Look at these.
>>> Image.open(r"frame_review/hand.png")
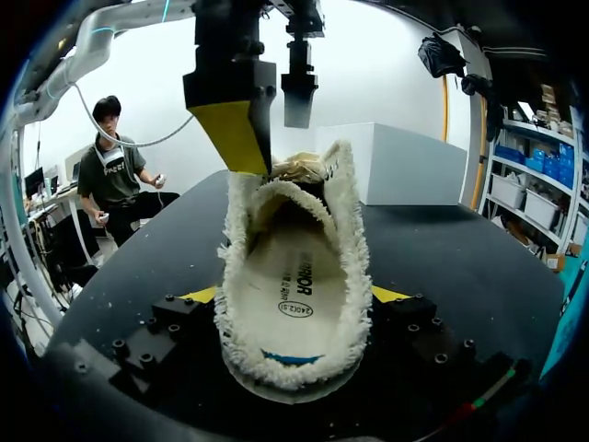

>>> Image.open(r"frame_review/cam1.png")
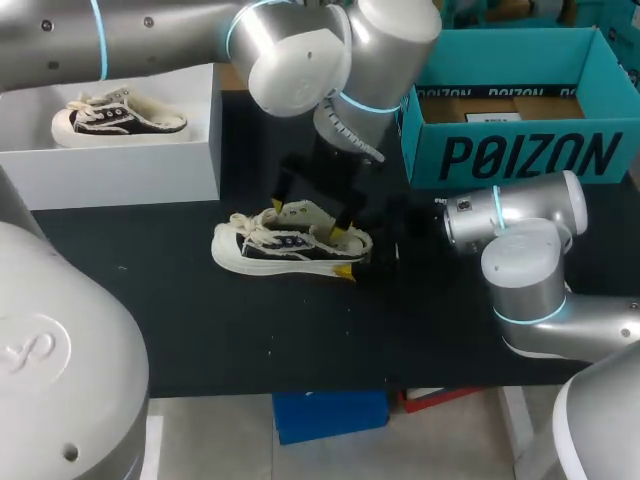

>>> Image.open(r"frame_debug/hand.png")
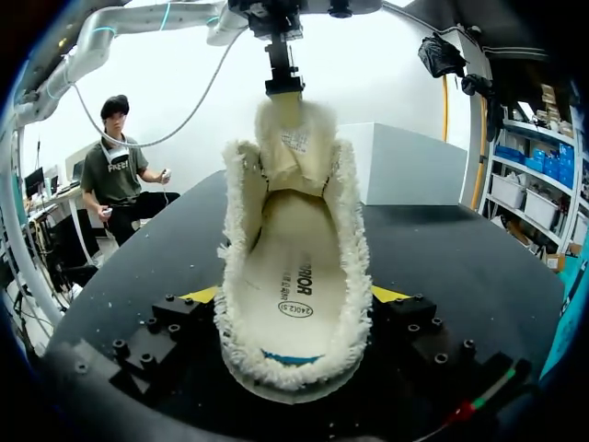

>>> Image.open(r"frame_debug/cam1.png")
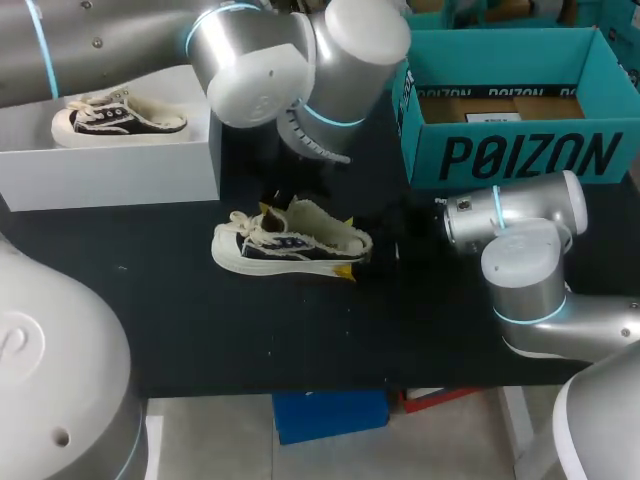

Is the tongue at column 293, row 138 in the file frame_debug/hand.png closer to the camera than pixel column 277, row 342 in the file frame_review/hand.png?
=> no
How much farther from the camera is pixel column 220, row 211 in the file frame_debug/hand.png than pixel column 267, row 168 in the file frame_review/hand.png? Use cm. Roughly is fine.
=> 20 cm
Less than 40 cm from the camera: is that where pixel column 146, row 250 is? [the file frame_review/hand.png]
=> yes
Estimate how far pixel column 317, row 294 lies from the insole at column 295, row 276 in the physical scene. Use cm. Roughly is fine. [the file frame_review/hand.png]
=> about 2 cm
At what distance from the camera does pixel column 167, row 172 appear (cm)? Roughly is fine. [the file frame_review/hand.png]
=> about 141 cm
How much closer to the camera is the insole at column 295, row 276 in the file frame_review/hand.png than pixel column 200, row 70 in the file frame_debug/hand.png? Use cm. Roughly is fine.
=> 98 cm
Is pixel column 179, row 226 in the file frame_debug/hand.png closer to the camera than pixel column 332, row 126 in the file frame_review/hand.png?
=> yes
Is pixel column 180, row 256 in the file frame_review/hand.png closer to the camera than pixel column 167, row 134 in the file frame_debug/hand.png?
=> yes
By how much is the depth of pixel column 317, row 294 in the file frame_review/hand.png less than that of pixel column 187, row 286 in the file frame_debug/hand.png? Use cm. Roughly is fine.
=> 3 cm
